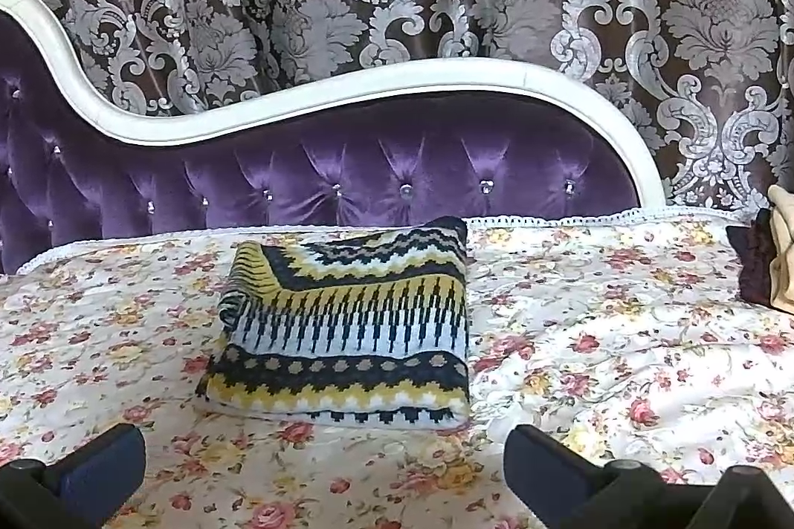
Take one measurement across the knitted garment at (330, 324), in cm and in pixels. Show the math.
Actual size ≈ 18.6 cm
Edge pixels: (224, 326), (468, 322)
Size in pixels = √((468 − 224)² + (326 − 322)²) = 244 px
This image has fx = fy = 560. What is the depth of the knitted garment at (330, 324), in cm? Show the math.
Distance = focal length × actual size / size in pixels = 560 × 18.6 / 244 = 42.7 cm
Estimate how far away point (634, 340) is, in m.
0.388
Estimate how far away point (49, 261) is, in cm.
76.5
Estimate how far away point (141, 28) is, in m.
0.680
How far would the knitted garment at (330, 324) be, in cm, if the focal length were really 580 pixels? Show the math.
Distance = focal length × actual size / size in pixels = 580 × 18.6 / 244 = 44.2 cm
